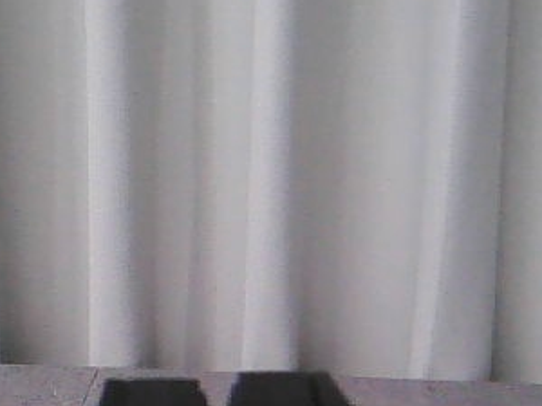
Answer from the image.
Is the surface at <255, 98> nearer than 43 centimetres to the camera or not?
no
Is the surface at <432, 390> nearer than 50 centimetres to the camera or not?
no
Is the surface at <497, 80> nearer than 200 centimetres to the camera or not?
yes
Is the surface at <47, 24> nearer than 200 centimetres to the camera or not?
yes
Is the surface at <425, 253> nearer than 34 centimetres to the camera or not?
no
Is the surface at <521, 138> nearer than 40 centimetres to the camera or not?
no
